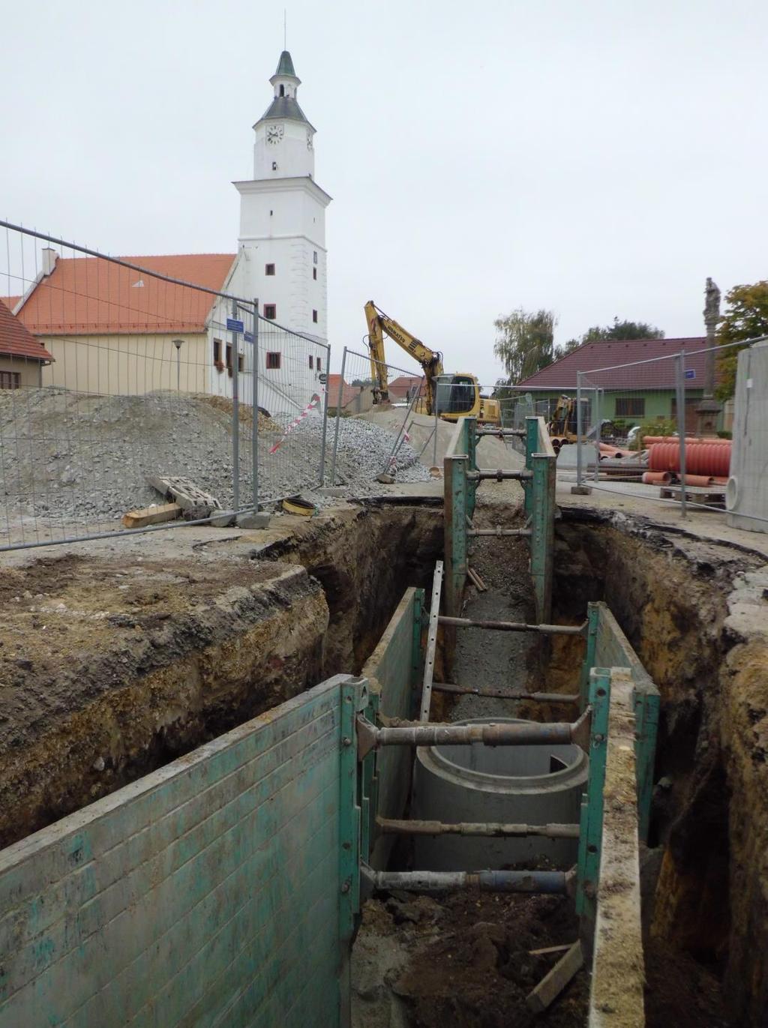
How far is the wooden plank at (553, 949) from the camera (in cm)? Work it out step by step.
Edges: (528, 954), (572, 946)
Real span ~ 24.1 cm
Span in pixels = sqrt((572 - 528)**2 + (954 - 946)**2) = 45 px
Focal length ~ 720 px
Distance from the camera = focal length * real span / span in pixels = 720 * 24.1 / 45 = 385.6 cm
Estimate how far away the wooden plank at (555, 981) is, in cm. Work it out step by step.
Edges: (582, 948), (530, 1009)
Real span ~ 39.8 cm
Span in pixels = sqrt((582 - 530)**2 + (1009 - 948)**2) = 80 px
Distance from the camera = focal length * real span / span in pixels = 720 * 39.8 / 80 = 358.2 cm
